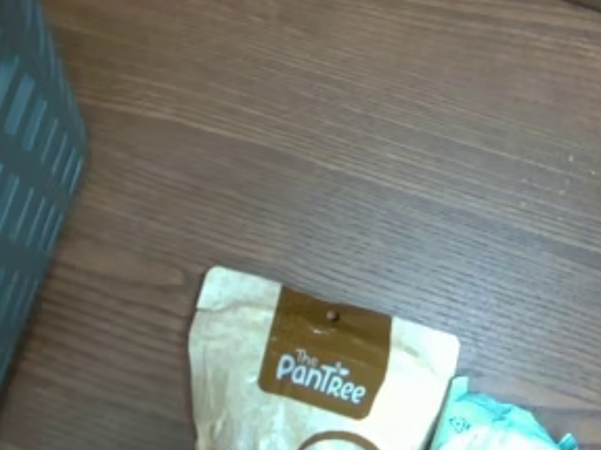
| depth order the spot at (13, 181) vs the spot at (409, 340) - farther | The spot at (409, 340) |
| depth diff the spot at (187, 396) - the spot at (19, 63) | 142 millimeters |
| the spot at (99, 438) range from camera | 393 millimeters |
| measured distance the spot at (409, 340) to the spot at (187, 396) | 133 millimeters |
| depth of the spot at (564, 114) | 438 millimeters |
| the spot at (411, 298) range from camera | 414 millimeters |
